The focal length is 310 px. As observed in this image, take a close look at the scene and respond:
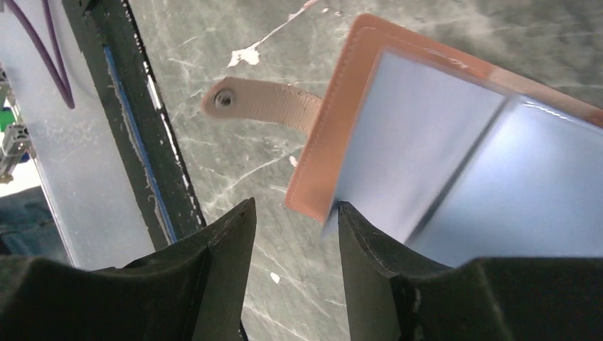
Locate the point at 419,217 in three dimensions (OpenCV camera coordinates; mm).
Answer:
(59, 25, 162)

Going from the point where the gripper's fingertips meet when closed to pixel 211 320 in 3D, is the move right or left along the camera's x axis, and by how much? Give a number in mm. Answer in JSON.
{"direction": "left", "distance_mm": 20}

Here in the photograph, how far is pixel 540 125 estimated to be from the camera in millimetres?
124

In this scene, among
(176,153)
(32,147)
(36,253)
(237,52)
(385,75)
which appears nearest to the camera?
(385,75)

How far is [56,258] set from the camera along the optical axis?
2.620ft

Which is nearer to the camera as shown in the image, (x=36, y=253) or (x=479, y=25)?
(x=479, y=25)

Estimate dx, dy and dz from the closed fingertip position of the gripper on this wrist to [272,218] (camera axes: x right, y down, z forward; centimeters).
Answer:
(-2.1, 2.0, 9.5)

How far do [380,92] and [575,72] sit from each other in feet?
0.248

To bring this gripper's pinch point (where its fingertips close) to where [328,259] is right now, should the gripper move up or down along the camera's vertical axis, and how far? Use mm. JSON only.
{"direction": "down", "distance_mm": 46}

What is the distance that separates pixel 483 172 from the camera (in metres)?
0.140

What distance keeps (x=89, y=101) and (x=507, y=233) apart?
1.531ft

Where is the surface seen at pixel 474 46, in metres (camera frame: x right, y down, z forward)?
(0.075, -0.055, 0.137)

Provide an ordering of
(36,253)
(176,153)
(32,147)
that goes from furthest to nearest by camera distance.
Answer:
(36,253) → (32,147) → (176,153)

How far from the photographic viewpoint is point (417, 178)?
0.152m

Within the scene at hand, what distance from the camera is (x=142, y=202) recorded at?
1.202 ft

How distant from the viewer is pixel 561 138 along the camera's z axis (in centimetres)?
12.2

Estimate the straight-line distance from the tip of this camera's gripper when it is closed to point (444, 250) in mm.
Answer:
82

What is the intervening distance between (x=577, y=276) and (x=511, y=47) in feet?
0.427

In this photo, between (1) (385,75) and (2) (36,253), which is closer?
(1) (385,75)

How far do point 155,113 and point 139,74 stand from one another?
0.044 meters

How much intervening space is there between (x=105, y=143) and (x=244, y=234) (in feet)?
1.200

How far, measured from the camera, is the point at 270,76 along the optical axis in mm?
212

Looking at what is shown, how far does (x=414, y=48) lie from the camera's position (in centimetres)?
11.7

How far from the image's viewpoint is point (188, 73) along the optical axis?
265mm

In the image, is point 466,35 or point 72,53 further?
point 72,53

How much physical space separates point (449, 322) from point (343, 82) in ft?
0.334

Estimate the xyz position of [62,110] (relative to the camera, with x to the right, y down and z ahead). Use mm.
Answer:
(-375, -90, 467)
